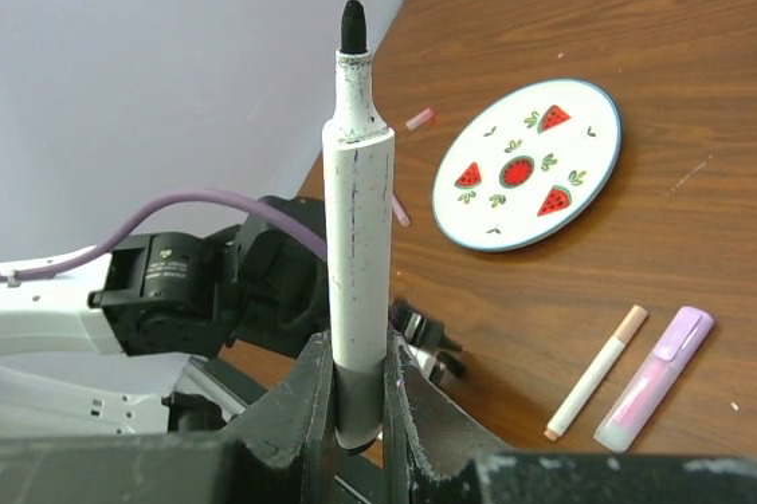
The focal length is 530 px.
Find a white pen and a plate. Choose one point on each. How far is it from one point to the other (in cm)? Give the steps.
White pen: at (357, 197), depth ≈ 9.6 cm
Plate: at (583, 156), depth ≈ 50.1 cm
Difference across the image ≈ 23.5 cm
Depth difference = 50.1 − 9.6 = 40.5 cm
Distance = √(difference across the image² + depth difference²) = √(23.5² + 40.5²) = 46.8 cm
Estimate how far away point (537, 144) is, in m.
0.55
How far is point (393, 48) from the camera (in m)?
0.86
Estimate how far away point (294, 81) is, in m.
0.86
